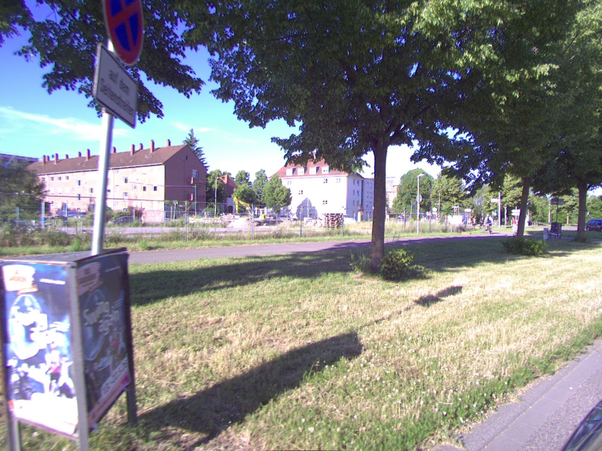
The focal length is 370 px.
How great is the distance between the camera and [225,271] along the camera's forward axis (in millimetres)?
9641

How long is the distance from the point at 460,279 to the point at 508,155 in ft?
24.4

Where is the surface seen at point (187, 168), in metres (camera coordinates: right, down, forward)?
(-19.65, -9.52, 64.86)

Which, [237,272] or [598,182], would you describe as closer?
[237,272]

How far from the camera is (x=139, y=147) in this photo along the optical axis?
7116cm

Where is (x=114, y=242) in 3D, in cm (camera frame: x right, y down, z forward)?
(-751, 65, 1517)

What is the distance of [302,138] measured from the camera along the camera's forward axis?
273 inches

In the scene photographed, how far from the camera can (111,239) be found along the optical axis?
50.2 feet

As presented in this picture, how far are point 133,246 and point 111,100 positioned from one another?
1373 cm

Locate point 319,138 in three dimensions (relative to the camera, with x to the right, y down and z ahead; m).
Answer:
(0.33, -1.50, 6.68)

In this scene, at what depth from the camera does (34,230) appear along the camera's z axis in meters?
16.3

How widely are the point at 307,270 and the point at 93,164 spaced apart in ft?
248

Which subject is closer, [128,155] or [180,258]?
[180,258]

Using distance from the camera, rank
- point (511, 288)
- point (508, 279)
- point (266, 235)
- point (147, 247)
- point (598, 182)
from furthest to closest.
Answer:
point (598, 182)
point (266, 235)
point (147, 247)
point (508, 279)
point (511, 288)

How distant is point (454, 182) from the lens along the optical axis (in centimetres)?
7585

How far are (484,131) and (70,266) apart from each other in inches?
542

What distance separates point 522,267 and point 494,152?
501 centimetres

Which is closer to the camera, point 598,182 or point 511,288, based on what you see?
point 511,288

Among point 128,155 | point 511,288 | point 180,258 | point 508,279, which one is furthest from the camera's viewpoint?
point 128,155

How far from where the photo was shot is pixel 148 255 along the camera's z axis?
12.9m

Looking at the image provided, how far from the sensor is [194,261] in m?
10.8

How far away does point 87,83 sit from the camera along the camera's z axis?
1969 mm

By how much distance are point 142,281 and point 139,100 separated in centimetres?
640
